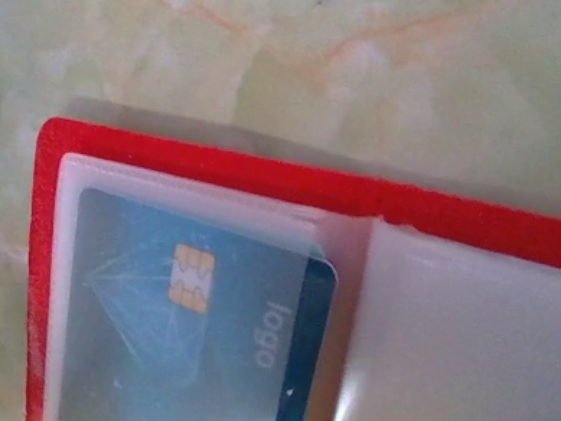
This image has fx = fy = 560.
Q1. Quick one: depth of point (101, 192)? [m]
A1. 0.111 metres.

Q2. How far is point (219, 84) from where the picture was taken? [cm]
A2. 10.4 centimetres.

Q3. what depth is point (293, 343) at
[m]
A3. 0.094 metres.

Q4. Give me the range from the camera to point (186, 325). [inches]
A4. 4.1 inches.

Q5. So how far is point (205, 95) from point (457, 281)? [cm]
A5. 5.6 centimetres.

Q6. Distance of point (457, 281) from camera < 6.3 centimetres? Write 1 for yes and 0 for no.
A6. 0

